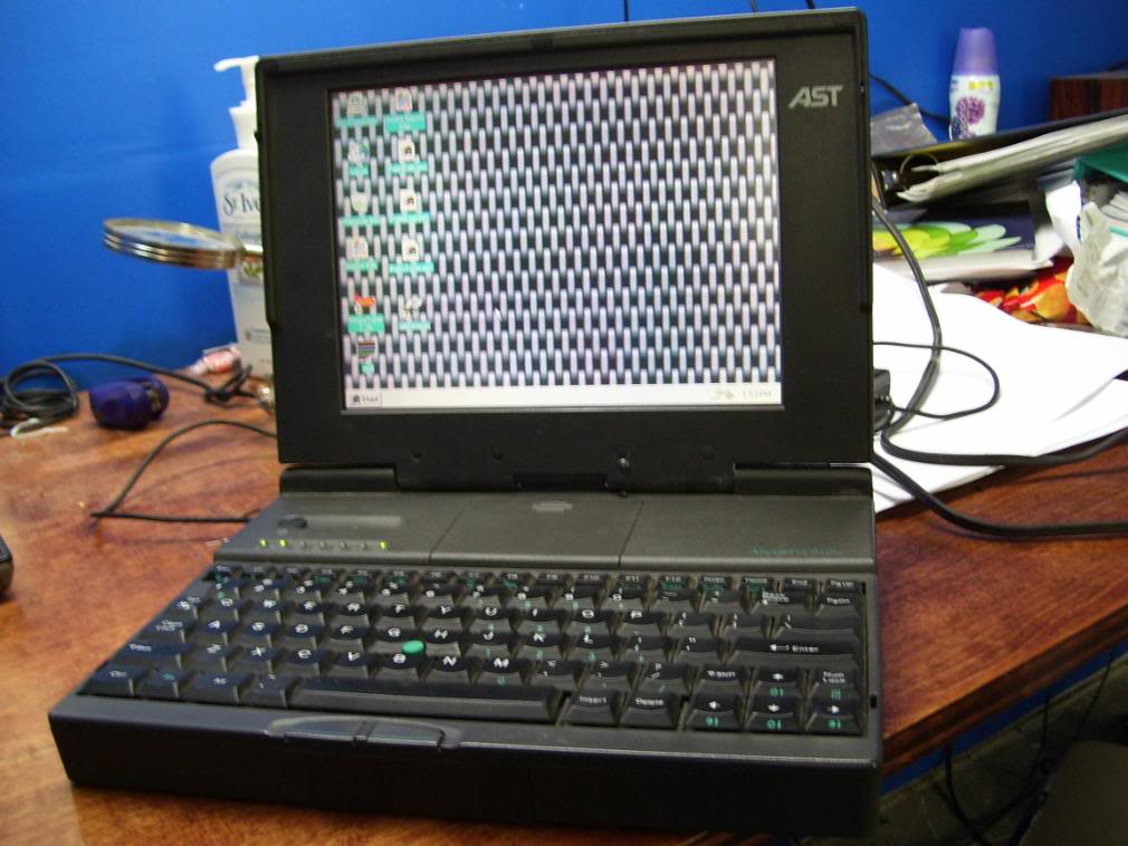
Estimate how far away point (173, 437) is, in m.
0.706
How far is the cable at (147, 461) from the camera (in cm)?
71.8
